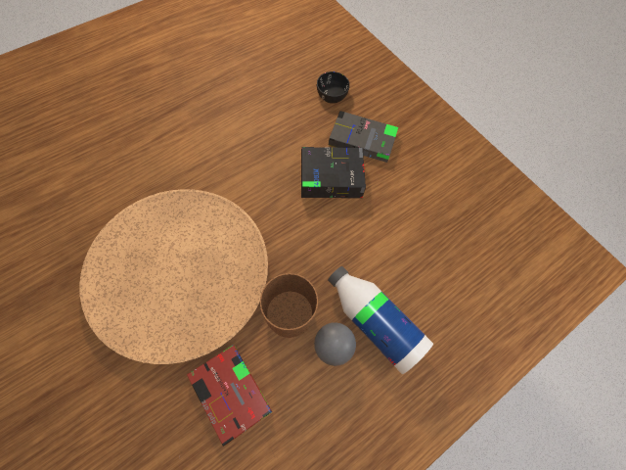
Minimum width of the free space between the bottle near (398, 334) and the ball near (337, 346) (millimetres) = 11
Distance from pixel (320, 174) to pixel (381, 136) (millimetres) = 146
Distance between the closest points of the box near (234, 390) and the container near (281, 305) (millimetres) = 53
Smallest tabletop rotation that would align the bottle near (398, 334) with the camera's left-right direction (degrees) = 48
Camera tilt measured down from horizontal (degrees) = 65
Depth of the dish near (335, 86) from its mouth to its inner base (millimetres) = 23
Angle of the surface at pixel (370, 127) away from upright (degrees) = 90
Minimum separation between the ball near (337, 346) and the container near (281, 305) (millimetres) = 14
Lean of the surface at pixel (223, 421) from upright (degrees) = 90
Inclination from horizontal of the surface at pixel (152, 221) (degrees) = 17
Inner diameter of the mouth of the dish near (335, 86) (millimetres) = 59
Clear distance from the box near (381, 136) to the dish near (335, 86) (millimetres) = 28
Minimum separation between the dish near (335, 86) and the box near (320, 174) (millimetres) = 121
